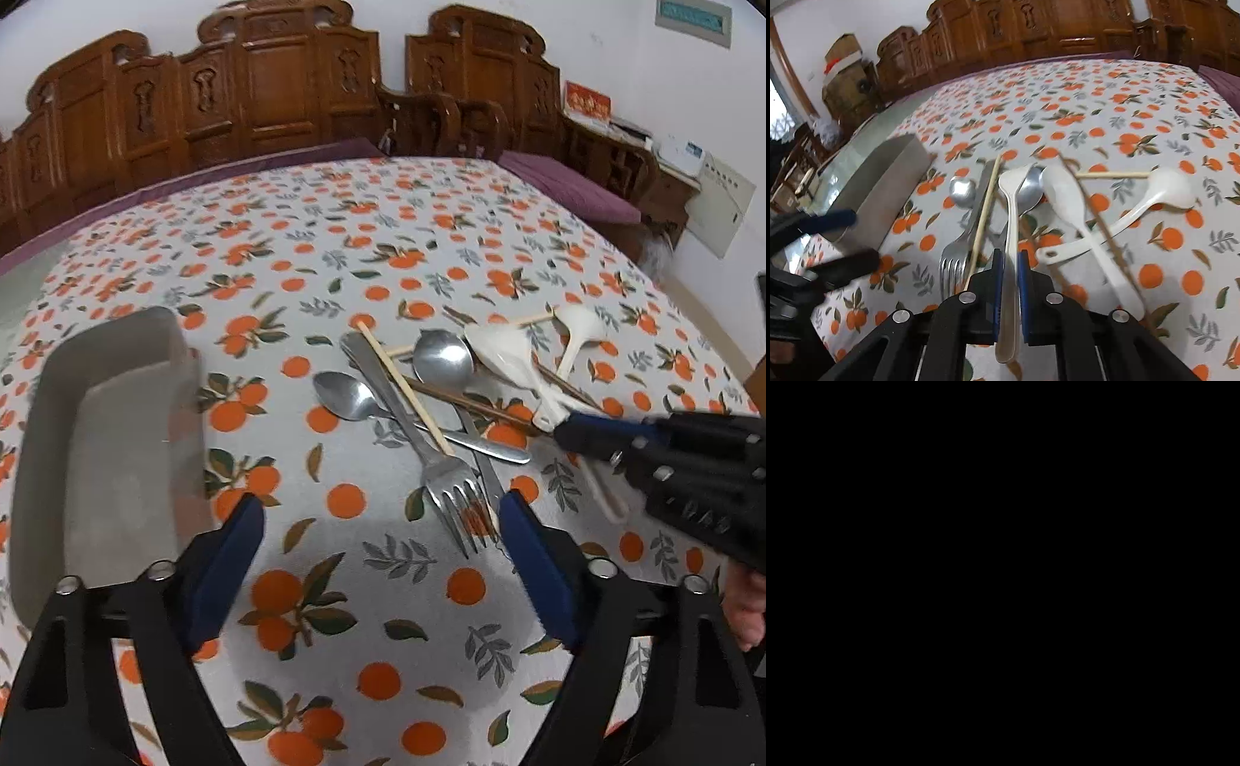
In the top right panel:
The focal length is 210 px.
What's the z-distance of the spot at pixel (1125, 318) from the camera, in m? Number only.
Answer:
0.059
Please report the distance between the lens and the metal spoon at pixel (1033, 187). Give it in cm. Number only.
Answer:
19.8
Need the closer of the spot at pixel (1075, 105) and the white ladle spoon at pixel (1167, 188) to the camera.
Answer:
white ladle spoon at pixel (1167, 188)
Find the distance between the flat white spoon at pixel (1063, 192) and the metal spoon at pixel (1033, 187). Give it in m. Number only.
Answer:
0.029
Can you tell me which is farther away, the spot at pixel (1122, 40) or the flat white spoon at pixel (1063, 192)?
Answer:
spot at pixel (1122, 40)
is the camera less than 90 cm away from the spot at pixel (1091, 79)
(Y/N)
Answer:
Y
